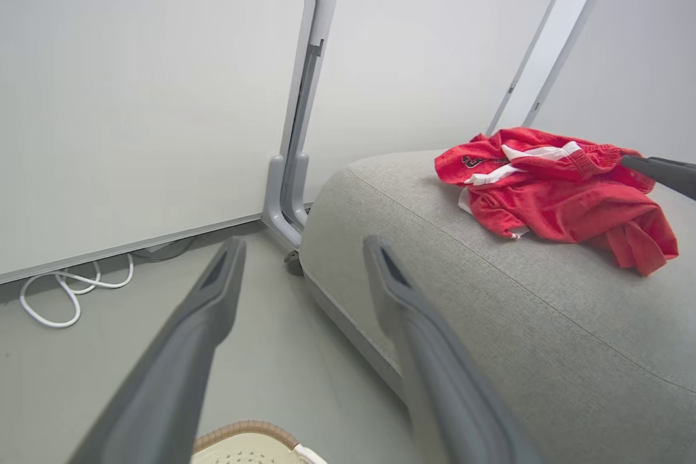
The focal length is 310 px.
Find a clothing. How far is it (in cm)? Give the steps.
Pixel: (554, 200)
Opposite edges: (547, 239), (575, 139)
Span in pixels = √((575 − 547)² + (239 − 139)²) = 104 px
True span ≈ 12.2 cm
Distance from the camera = focal length × true span / span in pixels = 310 × 12.2 / 104 = 36.4 cm
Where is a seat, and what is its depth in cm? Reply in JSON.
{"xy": [548, 334], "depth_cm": 31.5}
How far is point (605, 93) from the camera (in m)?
1.10
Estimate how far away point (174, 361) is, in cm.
6.3
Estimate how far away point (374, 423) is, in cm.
51.8
